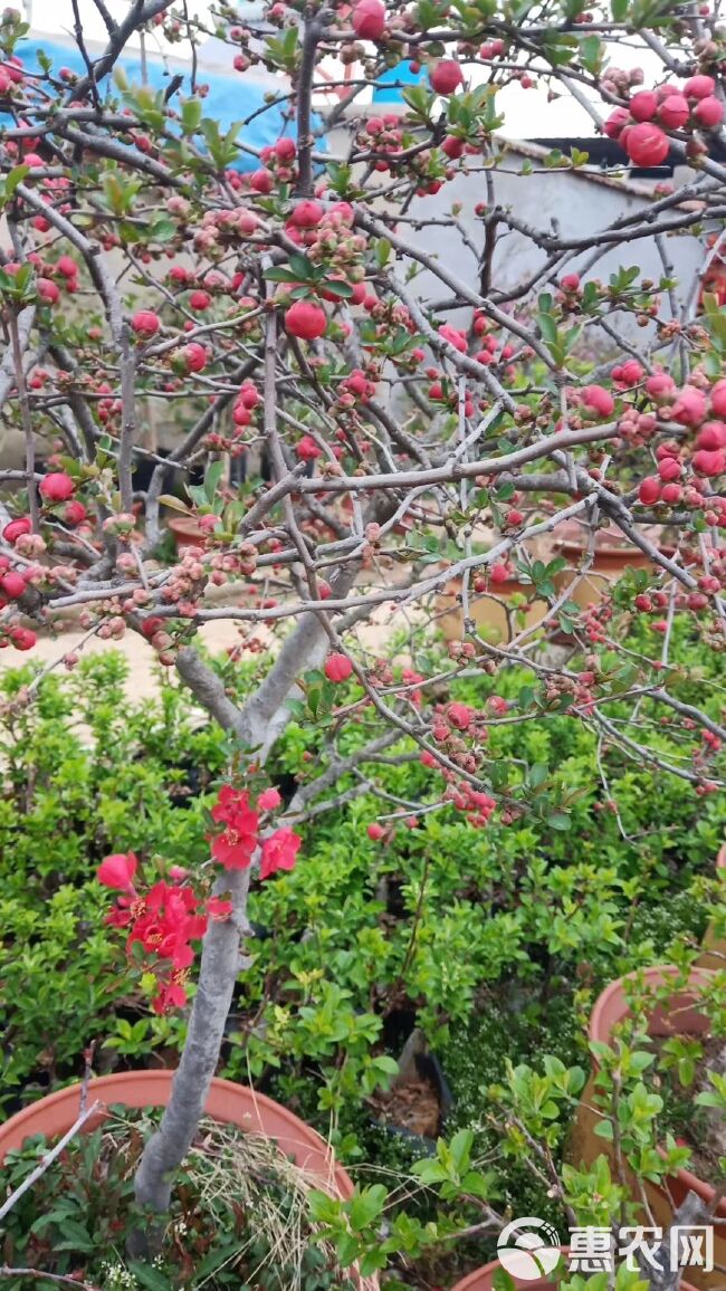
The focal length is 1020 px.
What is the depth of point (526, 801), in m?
0.736
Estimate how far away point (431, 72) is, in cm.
68.8
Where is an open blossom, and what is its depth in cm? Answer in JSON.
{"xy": [233, 829], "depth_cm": 67.7}
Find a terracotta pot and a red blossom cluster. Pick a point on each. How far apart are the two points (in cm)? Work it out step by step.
Terracotta pot: at (601, 564), depth ≈ 260.6 cm
Red blossom cluster: at (182, 904), depth ≈ 71.9 cm
Gap in the image plane ≈ 83.4 cm
Depth gap = 260.6 - 71.9 = 188.7 cm
Distance = sqrt(gap in the image plane^2 + depth gap^2) = sqrt(83.4^2 + 188.7^2) = 206.3 cm
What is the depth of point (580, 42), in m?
0.662
